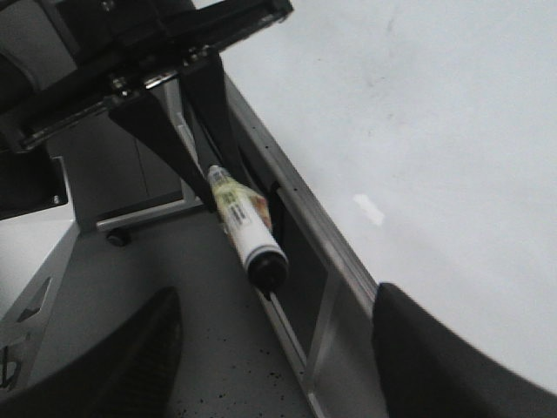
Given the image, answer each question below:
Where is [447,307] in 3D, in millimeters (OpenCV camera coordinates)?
(107, 70, 278)

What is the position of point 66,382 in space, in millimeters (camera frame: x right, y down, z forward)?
(-35, 30, 70)

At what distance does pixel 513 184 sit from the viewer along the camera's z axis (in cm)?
27.5

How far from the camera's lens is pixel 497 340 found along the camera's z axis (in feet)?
0.837

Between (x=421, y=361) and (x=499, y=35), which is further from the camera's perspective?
(x=499, y=35)

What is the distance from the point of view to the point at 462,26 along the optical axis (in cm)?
33.0

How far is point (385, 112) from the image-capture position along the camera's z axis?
1.152 feet

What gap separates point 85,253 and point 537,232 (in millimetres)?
1374

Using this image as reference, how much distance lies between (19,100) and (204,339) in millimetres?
1049

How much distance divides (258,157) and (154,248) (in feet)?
3.499

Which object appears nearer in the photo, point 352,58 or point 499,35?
point 499,35

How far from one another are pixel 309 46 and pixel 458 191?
0.220 metres

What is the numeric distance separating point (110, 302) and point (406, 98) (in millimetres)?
1183

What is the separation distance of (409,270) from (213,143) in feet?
0.548

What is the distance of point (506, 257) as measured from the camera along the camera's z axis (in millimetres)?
265

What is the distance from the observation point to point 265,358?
3.680 feet

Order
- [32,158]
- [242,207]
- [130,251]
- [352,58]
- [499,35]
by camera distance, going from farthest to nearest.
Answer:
[130,251] → [32,158] → [352,58] → [499,35] → [242,207]

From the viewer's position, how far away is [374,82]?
36.8 centimetres

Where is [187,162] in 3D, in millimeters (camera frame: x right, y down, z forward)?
(-49, -19, 222)

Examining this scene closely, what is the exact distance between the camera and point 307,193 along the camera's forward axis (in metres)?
0.372

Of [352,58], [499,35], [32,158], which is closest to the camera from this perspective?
[499,35]

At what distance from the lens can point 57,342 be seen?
1.196 metres
